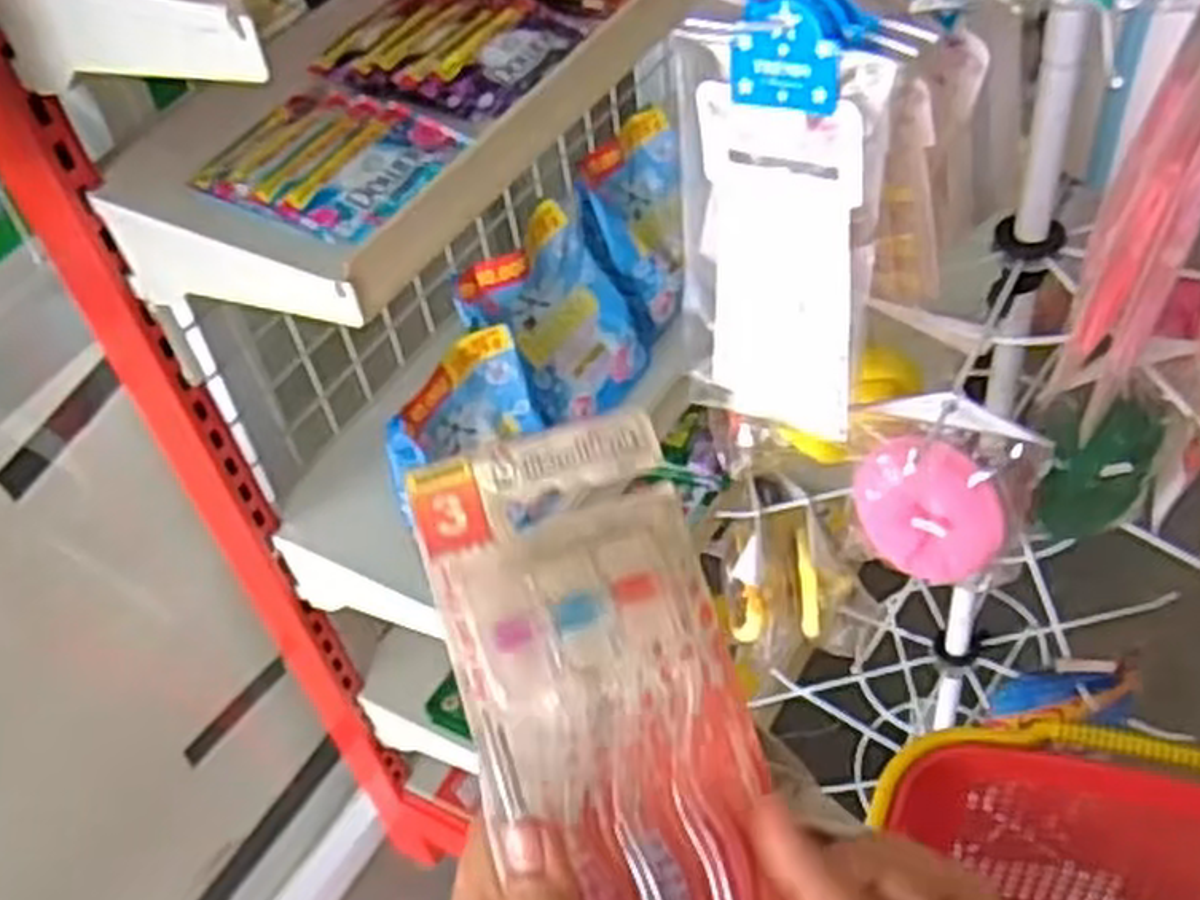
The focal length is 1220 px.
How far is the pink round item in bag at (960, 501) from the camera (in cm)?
69.0
